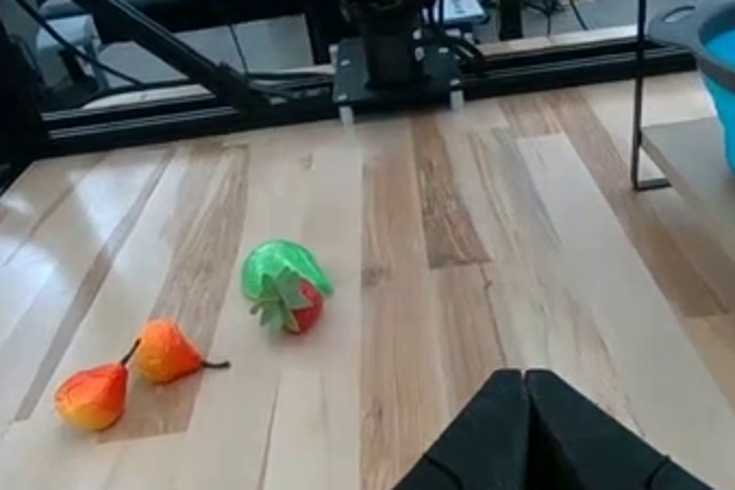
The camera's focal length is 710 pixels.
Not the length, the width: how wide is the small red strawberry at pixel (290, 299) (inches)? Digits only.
1.5
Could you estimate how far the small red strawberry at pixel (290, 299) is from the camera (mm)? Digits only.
398
